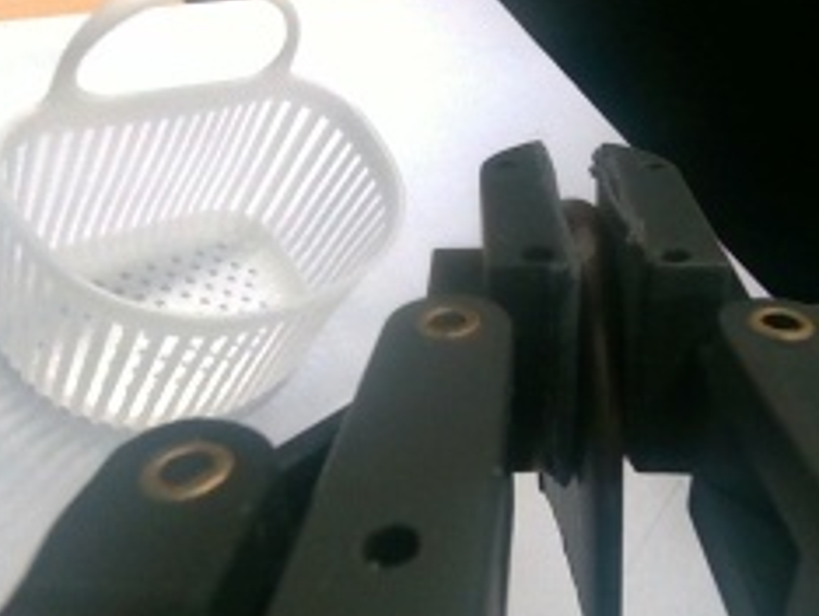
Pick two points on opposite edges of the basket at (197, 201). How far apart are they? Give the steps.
True size ≈ 14.7 cm
Opposite edges: (39, 391), (288, 66)
Size in pixels = √((288 − 39)² + (391 − 66)²) = 409 px
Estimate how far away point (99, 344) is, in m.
0.229
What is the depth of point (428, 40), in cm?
55.8
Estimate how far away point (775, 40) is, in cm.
110.4
